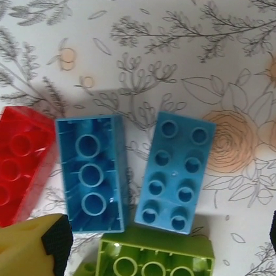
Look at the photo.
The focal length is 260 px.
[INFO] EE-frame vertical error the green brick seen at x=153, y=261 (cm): down by 5.4
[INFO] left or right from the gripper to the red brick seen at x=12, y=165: left
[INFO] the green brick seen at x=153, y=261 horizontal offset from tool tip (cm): left by 0.9
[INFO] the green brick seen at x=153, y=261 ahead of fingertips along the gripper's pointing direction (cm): 2.6
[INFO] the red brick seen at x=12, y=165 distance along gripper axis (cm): 5.4
